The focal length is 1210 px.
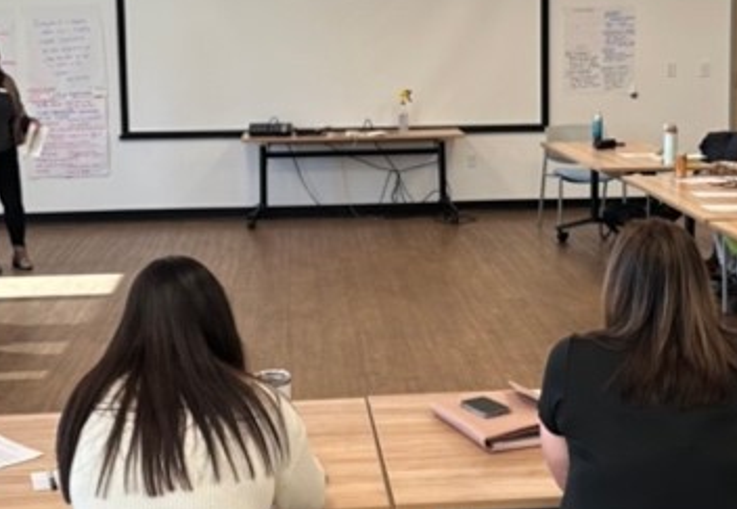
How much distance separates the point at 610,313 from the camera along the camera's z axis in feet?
7.21

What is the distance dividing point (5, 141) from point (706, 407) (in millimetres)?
6267

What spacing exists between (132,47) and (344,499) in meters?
7.74

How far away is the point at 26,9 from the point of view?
9.37m

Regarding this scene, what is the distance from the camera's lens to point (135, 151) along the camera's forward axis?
976 cm

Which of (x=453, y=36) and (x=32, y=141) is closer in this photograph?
(x=32, y=141)

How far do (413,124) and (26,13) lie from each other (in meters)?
3.22

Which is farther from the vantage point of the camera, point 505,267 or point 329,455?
point 505,267

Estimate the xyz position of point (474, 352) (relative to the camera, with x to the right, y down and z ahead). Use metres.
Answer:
(0.50, 0.47, 5.90)

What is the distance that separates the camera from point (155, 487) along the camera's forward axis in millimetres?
1961

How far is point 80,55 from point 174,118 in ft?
2.95

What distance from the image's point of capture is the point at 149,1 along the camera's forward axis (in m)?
9.52

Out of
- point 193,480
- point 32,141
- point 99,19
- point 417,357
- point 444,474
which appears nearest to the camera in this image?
point 193,480

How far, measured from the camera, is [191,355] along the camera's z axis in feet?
6.81

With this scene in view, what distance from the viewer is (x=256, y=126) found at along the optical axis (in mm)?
9682

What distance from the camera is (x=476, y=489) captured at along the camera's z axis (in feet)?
7.91

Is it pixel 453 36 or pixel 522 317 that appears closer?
pixel 522 317

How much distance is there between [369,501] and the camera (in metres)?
2.36

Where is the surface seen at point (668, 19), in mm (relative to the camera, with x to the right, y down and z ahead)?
(2459, -1927, 9989)

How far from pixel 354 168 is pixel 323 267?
224cm

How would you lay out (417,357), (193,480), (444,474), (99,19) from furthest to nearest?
1. (99,19)
2. (417,357)
3. (444,474)
4. (193,480)

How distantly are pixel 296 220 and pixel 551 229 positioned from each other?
203 centimetres

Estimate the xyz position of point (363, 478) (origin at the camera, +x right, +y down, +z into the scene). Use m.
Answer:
(-0.01, 0.45, 2.47)
